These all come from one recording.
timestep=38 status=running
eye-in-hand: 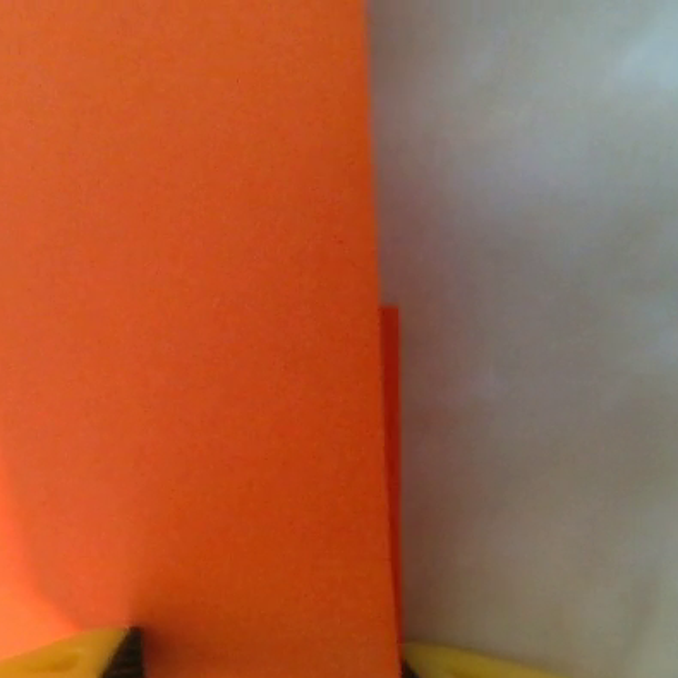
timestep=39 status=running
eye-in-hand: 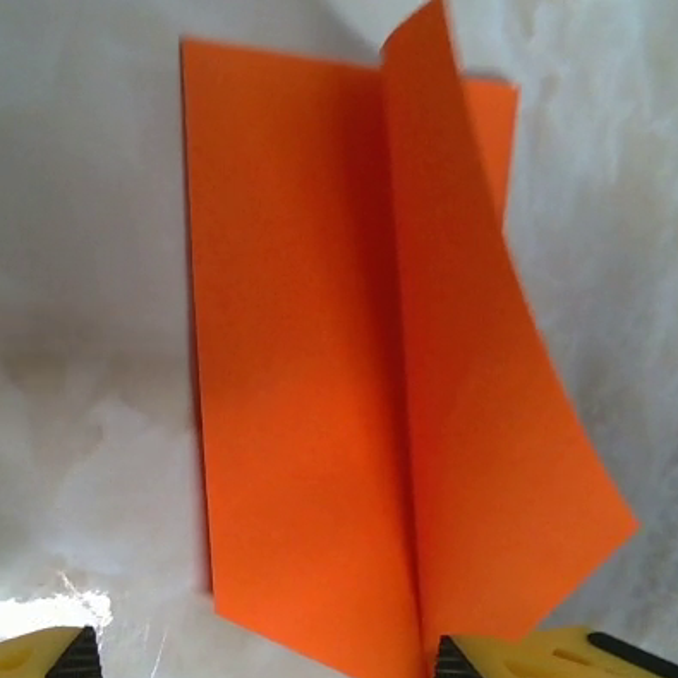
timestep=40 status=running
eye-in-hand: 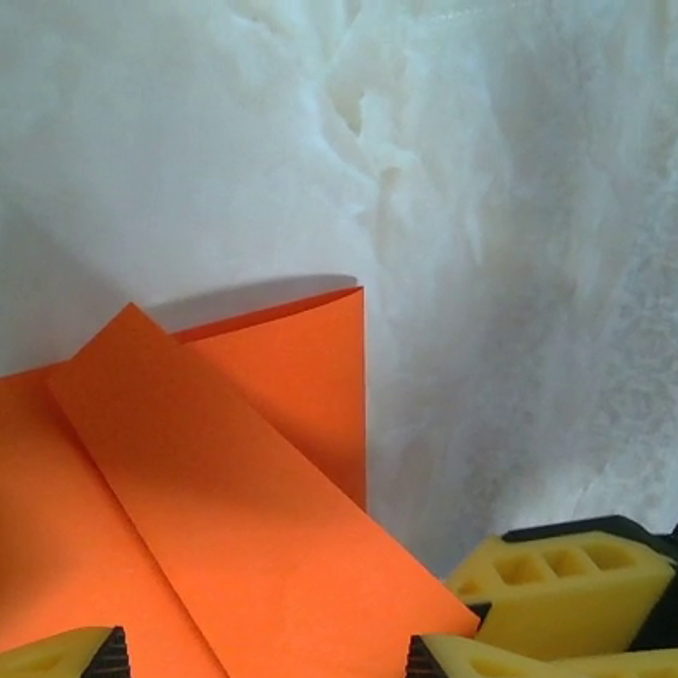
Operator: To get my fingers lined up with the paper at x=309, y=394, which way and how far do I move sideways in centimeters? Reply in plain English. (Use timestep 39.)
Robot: The side-to-side move that centers the gripper on the paper at x=309, y=394 is 0.9 centimeters right.
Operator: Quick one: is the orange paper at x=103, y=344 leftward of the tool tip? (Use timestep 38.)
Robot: yep
